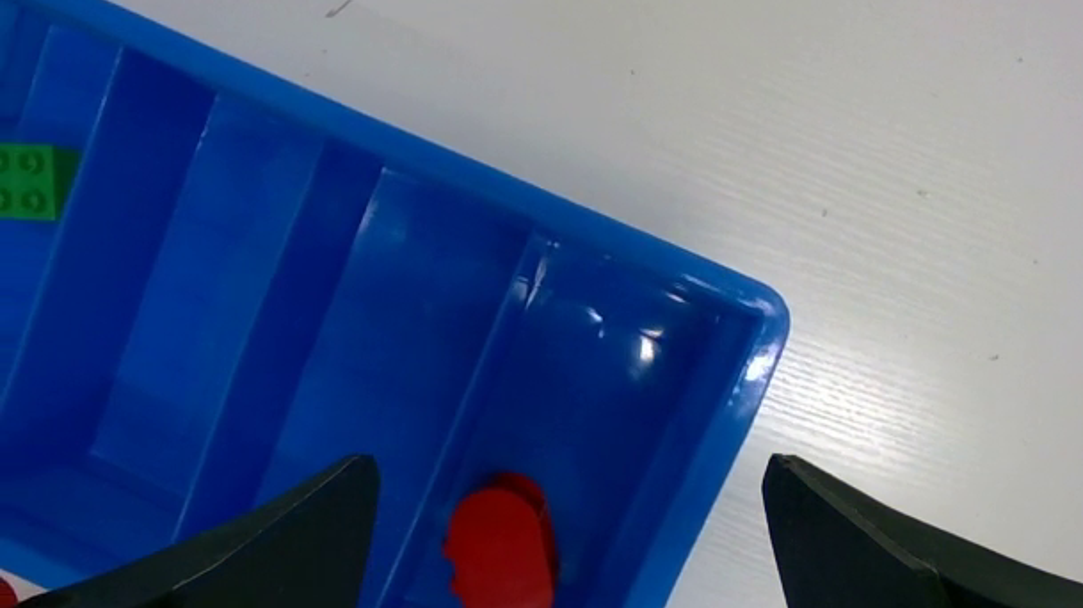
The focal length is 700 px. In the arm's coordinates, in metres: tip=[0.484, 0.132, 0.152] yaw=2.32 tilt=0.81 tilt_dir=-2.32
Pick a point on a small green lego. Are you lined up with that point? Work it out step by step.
Small green lego: pixel (38, 173)
Spot straight below the gripper: (599, 399)
Gap right in the picture: about -0.238 m
Gap up in the picture: about 0.098 m
Picture right, in the arm's axes = (cos(yaw), sin(yaw)) = (cos(2.32), sin(2.32)) = (-0.681, 0.732)
Picture up, in the arm's axes = (-sin(yaw), cos(yaw)) = (-0.732, -0.681)
Move = gap right * picture right + gap up * picture up = -0.238 * (-0.681, 0.732) + 0.098 * (-0.732, -0.681) = (0.090, -0.241) m
New position = tip + move = (0.484, 0.132) + (0.090, -0.241) = (0.574, -0.109) m
Distance to move = sqrt(0.090^2 + (-0.241)^2) = 0.257 m
Lined up (within 0.02 m)? 0.257 >= 0.02, so no
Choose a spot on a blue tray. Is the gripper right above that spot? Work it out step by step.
Blue tray: pixel (274, 287)
Spot straight below the gripper: (599, 399)
Gap right in the picture: about -0.118 m
Gap up in the picture: about 0.046 m
Picture right, in the arm's axes = (cos(yaw), sin(yaw)) = (cos(2.32), sin(2.32)) = (-0.681, 0.732)
Picture up, in the arm's axes = (-sin(yaw), cos(yaw)) = (-0.732, -0.681)
Move = gap right * picture right + gap up * picture up = -0.118 * (-0.681, 0.732) + 0.046 * (-0.732, -0.681) = (0.047, -0.118) m
New position = tip + move = (0.484, 0.132) + (0.047, -0.118) = (0.531, 0.014) m
Distance to move = sqrt(0.047^2 + (-0.118)^2) = 0.127 m
Lined up (within 0.02 m)? 0.127 >= 0.02, so no
